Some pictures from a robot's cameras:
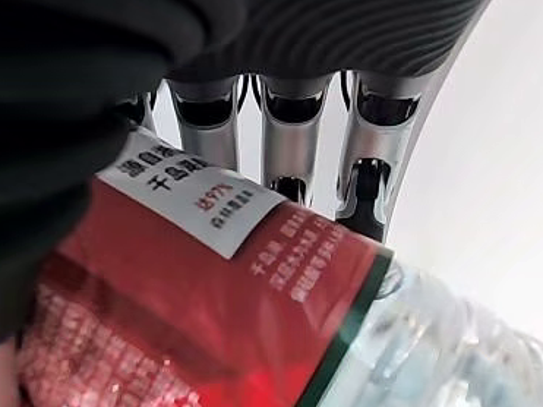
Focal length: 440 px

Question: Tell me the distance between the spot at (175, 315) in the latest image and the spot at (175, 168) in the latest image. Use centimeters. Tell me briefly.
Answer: Around 3.3 cm, point to point.

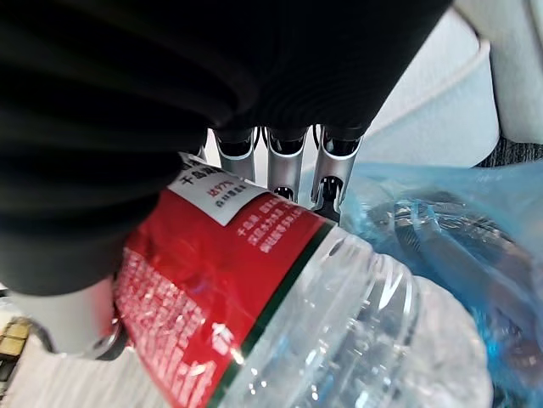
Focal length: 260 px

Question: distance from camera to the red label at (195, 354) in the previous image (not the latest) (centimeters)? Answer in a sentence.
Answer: I'd estimate 7.2 cm.

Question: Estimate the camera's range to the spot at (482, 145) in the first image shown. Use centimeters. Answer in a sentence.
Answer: It's roughly 41.0 cm from the lens.

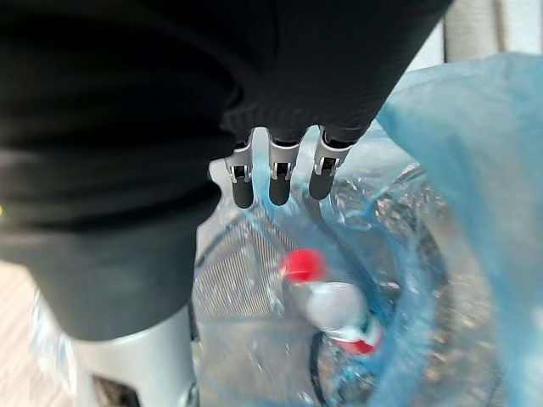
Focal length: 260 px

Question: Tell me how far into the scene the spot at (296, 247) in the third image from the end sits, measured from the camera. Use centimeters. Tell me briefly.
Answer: 8.3 cm, roughly.

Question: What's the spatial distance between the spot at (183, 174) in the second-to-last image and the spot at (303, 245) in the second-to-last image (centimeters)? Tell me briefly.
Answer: 4.8 cm or so.

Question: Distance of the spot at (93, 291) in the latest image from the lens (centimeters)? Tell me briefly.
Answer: Estimated at 6.1 cm.

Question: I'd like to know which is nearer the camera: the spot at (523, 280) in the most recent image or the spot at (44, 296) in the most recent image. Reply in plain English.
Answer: Should be the spot at (44, 296) in the most recent image.

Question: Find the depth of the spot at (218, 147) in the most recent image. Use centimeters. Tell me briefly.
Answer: Maybe 6.3 cm.

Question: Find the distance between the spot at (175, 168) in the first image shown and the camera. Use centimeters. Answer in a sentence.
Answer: It's roughly 9.4 cm from the lens.

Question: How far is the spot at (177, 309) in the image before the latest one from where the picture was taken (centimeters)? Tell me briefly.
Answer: 7.3 cm or so.

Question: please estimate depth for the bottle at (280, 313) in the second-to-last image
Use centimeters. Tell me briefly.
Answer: Around 7.0 cm.

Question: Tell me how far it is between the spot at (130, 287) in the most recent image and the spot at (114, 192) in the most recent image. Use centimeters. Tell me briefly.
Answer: Roughly 2.5 cm.

